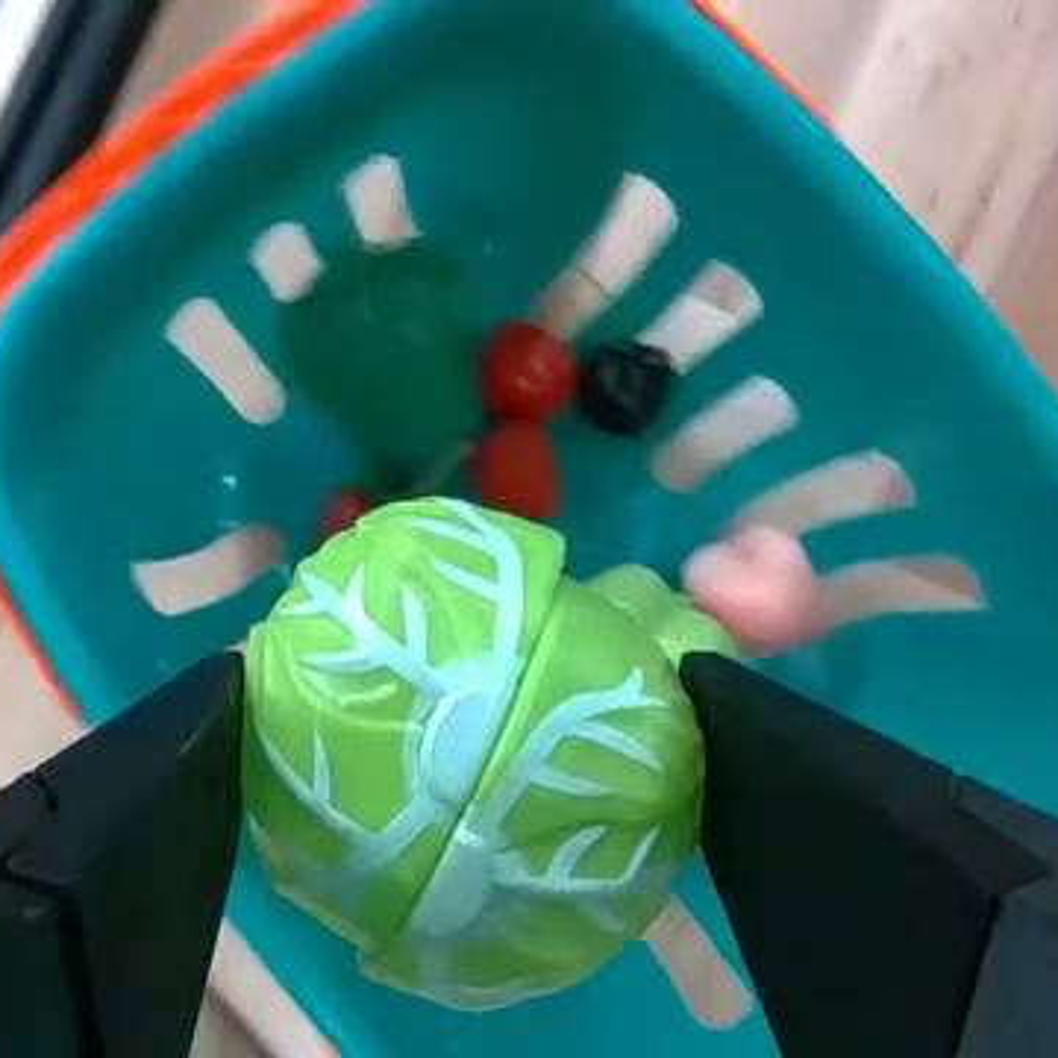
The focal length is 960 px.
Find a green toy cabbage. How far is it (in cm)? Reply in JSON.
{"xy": [477, 739], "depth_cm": 8.8}
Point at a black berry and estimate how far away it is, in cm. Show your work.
Pixel: (627, 386)
Opposite edges: (614, 433), (636, 345)
Apparent size = √((636 − 614)² + (433 − 345)²) = 91 px
Physical size ≈ 2.3 cm
Distance = focal length × physical size / apparent size = 960 × 2.3 / 91 = 24.3 cm
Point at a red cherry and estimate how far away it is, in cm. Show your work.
Pixel: (527, 368)
Opposite edges: (483, 371), (577, 371)
Apparent size = 577 − 483 = 94 px
Physical size ≈ 2.4 cm
Distance = focal length × physical size / apparent size = 960 × 2.4 / 94 = 24.5 cm
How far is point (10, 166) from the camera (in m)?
0.262
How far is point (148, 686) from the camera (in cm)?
17.5
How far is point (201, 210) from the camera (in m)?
0.193
